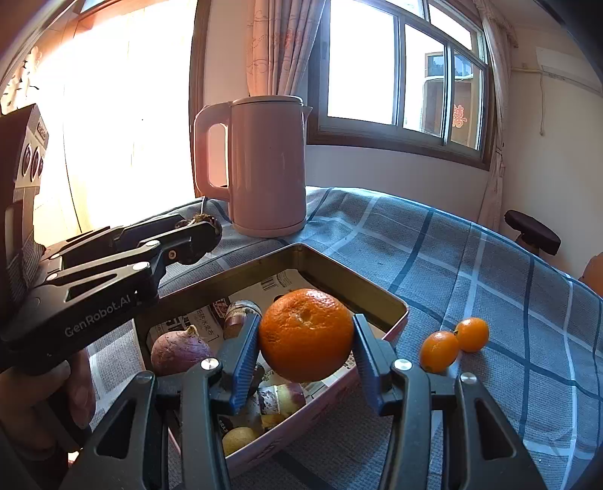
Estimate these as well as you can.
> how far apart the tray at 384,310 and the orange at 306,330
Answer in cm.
13.4 cm.
